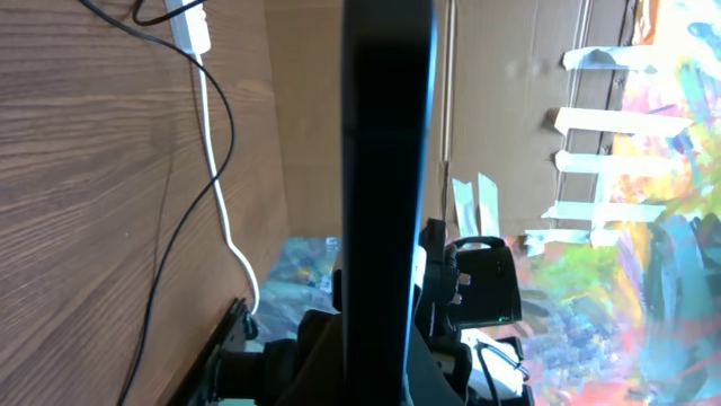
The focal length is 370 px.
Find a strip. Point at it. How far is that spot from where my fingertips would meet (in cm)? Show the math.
Where the fingertips would meet: at (357, 333), depth ≈ 9.5 cm
Strip: at (584, 118), depth ≈ 91.2 cm
Ahead = object depth − fingertip depth = 91.2 − 9.5 = 81.7 cm
Right of the fingertips ≈ 56.1 cm
Down from the fingertips ≈ -24.6 cm
Distance = √(ahead² + right² + down²) = √(81.7² + 56.1² + (-24.6)²) = 102.1 cm
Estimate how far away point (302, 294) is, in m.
1.125
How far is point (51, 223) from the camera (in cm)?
29.8
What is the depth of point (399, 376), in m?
0.061
